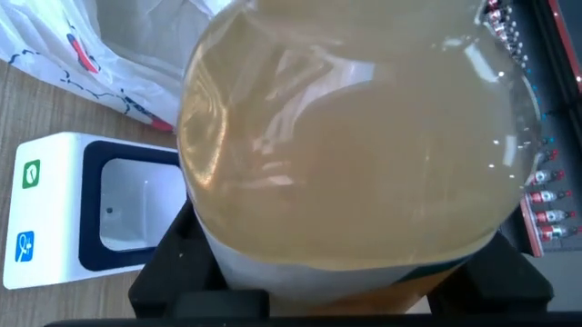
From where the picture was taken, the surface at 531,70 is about 192.6 centimetres away.
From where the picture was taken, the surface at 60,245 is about 17.1 centimetres away.
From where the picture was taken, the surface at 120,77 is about 23.5 centimetres away.
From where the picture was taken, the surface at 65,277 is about 16.8 centimetres away.
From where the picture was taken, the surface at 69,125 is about 23.7 centimetres away.
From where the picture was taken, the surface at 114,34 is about 28.7 centimetres away.
